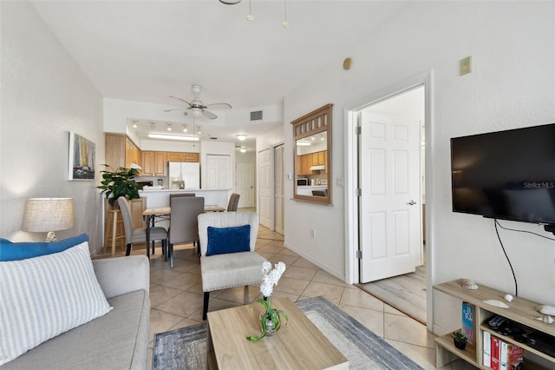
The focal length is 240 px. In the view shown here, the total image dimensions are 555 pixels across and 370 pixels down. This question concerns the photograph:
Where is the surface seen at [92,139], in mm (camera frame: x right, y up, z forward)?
(-2929, 720, 3775)

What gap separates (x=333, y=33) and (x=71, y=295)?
3.05 meters

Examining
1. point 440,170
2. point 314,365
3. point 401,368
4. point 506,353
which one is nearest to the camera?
point 314,365

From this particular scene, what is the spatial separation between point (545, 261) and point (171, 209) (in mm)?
3684

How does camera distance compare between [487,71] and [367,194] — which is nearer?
[487,71]

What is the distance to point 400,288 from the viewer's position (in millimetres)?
2768

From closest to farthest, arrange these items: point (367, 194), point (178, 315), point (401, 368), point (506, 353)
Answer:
point (506, 353) → point (401, 368) → point (178, 315) → point (367, 194)

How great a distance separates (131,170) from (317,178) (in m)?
3.06

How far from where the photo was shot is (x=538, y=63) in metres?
1.36

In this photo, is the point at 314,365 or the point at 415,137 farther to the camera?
the point at 415,137

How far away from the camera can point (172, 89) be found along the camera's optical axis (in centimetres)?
402

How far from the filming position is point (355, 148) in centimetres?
288

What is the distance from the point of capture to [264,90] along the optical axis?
4141mm

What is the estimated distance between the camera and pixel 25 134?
78.9 inches

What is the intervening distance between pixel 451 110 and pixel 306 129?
7.17 ft

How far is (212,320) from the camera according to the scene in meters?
1.40

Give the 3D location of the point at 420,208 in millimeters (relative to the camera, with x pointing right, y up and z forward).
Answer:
(1922, -310, 3215)

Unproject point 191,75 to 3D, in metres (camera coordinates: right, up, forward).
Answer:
(-1.27, 1.60, 3.52)

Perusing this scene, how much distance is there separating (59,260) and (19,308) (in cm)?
26

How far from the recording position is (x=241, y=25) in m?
2.41

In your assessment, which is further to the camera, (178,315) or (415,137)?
(415,137)

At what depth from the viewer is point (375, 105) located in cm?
284

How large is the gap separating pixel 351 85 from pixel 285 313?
253 cm
